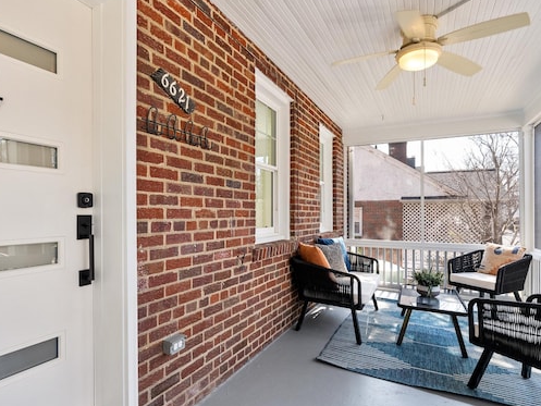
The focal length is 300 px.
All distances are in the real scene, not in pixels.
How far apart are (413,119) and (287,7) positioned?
10.8 ft

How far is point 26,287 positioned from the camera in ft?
3.83

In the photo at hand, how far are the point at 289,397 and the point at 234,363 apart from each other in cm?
47

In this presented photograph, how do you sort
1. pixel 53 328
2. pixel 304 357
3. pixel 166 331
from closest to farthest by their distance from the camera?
1. pixel 53 328
2. pixel 166 331
3. pixel 304 357

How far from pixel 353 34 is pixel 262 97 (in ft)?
2.95

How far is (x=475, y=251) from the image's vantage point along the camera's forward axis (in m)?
4.23

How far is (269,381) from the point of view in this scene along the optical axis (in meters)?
2.15

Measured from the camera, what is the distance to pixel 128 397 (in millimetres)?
1341

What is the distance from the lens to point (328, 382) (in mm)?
2179

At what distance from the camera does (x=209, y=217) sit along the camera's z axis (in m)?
1.97

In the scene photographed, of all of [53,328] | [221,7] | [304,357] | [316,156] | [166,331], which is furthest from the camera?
[316,156]

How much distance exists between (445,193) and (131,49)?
4.88m

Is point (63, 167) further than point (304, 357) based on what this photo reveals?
No

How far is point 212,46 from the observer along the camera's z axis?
2.02 m

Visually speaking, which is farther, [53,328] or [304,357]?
[304,357]

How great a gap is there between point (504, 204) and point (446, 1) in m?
3.53

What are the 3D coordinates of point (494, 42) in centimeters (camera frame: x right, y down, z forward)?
(184, -132, 271)

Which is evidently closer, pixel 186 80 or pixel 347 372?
pixel 186 80

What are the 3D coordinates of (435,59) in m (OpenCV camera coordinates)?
(1.24, -1.09, 2.43)

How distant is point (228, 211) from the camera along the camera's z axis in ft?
7.13

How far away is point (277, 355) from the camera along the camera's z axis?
8.34 feet

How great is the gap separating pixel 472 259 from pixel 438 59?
291cm

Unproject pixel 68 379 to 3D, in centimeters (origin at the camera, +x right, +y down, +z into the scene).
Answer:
(-94, 81, 130)
